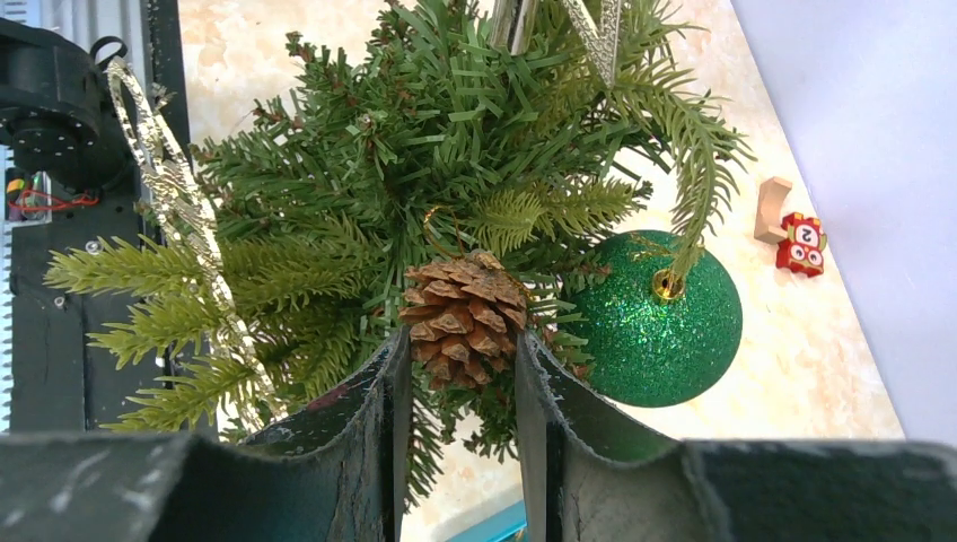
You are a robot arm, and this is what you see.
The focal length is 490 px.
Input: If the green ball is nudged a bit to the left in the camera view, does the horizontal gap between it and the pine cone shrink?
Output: Yes.
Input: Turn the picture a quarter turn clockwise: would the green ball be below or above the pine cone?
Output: Below.
